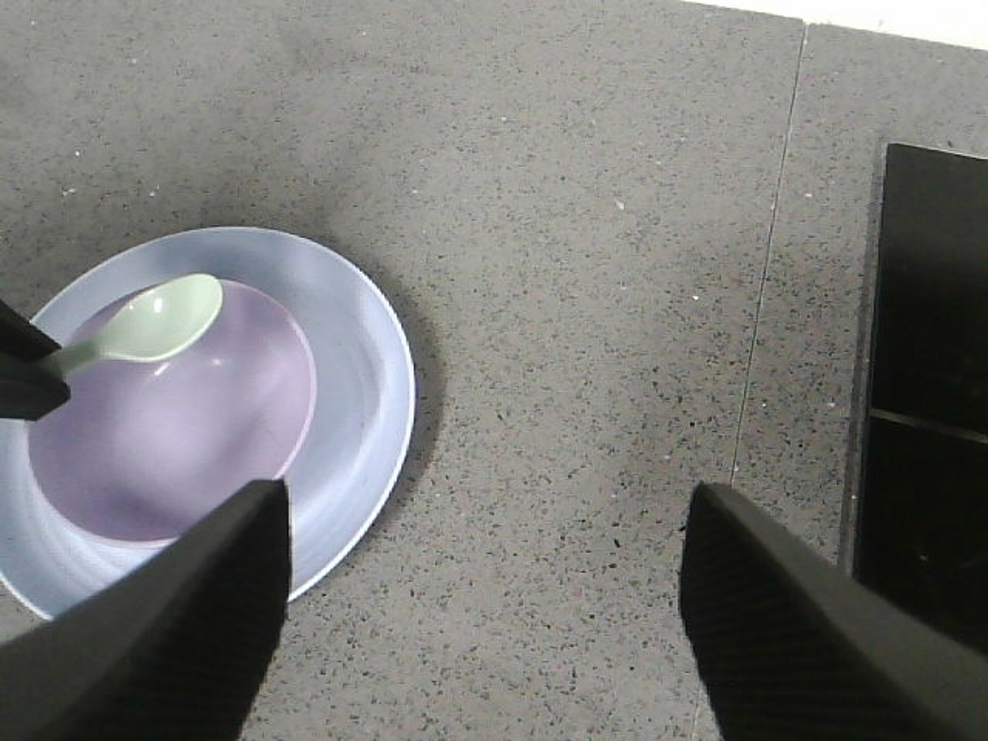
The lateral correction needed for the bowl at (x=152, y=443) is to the left.
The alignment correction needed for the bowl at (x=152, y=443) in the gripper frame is 174 millimeters left and 120 millimeters down.
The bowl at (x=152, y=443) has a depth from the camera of 397 millimeters.
